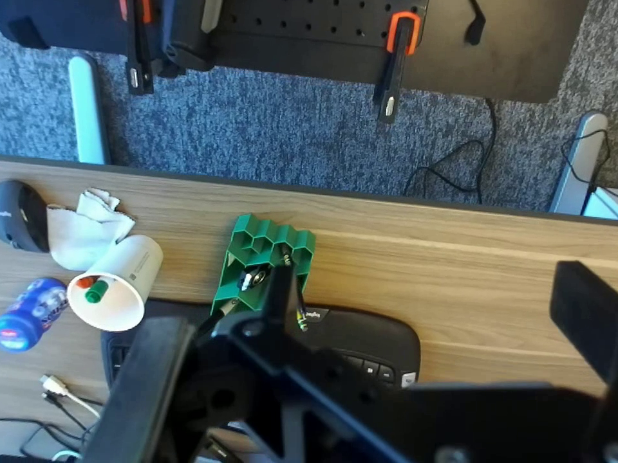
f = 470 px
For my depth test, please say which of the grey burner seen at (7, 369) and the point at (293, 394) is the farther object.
can't see any grey burner
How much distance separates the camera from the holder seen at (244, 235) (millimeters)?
around 593 mm
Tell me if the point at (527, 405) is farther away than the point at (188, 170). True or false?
false
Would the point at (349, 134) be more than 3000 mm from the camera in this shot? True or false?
false
